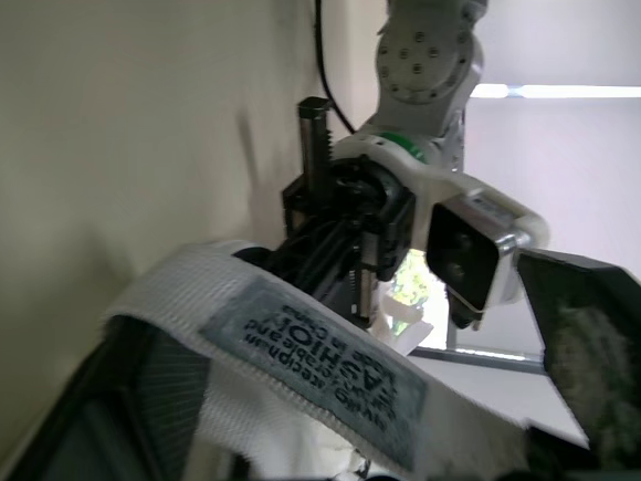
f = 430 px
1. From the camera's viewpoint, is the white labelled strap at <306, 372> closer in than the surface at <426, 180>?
Yep
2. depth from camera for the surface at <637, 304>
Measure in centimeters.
6.7 cm
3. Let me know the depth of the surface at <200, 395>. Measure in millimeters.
78 mm
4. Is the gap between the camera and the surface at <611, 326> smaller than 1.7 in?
Nope
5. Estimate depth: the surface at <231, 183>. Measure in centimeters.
20.4 cm
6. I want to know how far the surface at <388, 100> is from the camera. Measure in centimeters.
25.0 cm
